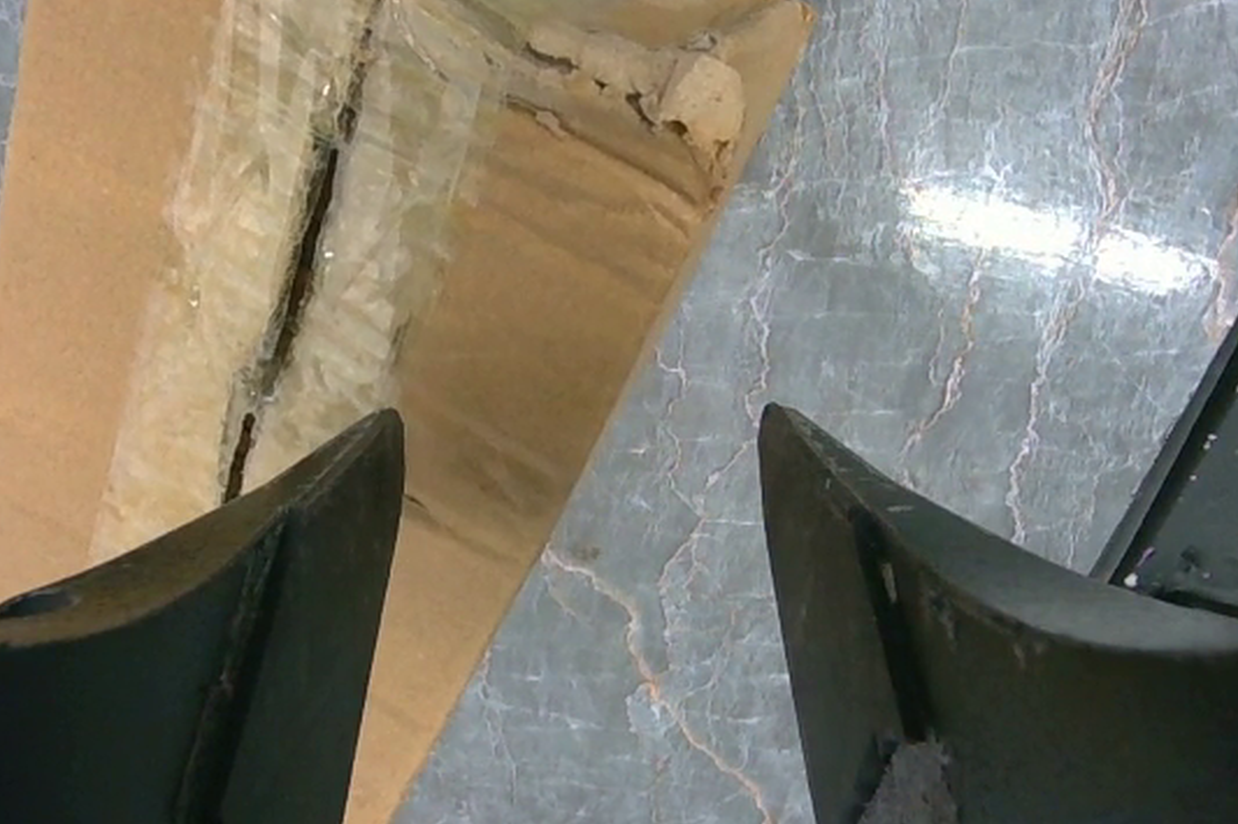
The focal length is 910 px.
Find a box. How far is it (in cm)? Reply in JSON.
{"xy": [419, 168], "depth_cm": 13.6}
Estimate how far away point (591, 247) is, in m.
0.13
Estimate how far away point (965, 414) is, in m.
0.28
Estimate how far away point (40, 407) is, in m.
0.17
